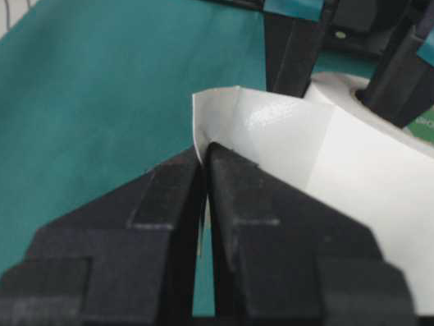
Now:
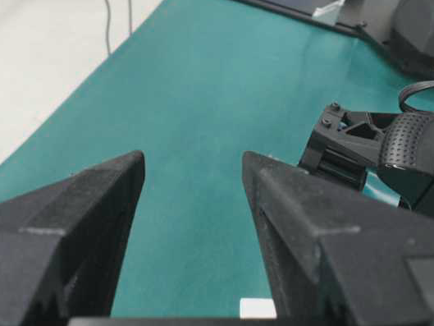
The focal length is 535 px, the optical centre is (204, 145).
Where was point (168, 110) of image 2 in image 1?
[55, 102]
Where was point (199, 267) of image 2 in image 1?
hidden
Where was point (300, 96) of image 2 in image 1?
[199, 75]
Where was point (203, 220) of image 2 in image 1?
hidden
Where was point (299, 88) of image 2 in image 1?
[198, 67]
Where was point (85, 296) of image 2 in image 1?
on the gripper
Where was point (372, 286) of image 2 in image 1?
on the gripper
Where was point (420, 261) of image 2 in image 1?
on the gripper
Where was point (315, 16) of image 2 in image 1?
out of view
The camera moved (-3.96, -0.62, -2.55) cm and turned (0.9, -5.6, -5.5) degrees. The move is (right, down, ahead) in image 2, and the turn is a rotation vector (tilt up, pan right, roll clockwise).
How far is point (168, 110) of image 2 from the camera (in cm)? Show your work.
Match in image 1: (55, 102)
Lens distortion: small
Corrected for the turn = (55, 102) rotated by (-0.9, 5.6, 5.5) degrees = (114, 100)
Parallax in x = 114 - 168 = -54 px
Pixels from centre = 114 - 204 = -90 px
Depth = (focal length · move right - pixels from centre · move ahead) / parallax = (535 · (-3.96) - (-90) · (-2.55)) / (-54) = (-2118.6 - 229.5) / (-54) = -2348.1 / (-54) = 43.5 cm
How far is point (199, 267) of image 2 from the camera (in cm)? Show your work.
Match in image 1: hidden, so can't triangulate
Estimated depth ≈ 33.5 cm
